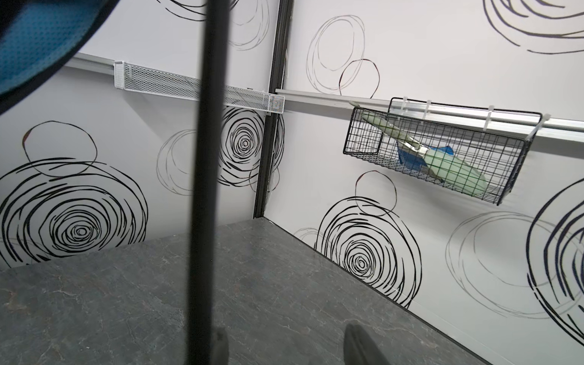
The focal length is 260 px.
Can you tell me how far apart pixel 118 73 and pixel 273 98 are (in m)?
0.41

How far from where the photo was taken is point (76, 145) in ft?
1.84

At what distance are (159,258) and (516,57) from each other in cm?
82.2

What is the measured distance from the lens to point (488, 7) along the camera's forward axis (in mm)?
498

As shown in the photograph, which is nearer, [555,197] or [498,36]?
[555,197]

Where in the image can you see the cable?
(206,202)

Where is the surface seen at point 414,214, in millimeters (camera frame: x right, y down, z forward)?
(296, 73, 621)

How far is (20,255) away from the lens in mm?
535

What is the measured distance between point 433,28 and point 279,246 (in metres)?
0.63

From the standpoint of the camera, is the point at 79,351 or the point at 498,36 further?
the point at 498,36

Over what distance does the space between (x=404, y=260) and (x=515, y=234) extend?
0.23 metres

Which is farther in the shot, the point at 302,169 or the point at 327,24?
the point at 302,169

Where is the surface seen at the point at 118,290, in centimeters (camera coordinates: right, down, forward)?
(-33.8, 19.7, 47.8)

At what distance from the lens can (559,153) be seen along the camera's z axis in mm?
447

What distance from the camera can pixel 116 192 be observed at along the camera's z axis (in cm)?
63.9

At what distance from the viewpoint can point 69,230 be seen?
0.59 m

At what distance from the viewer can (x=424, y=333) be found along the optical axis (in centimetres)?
53.0

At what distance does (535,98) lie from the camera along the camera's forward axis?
45.8 centimetres
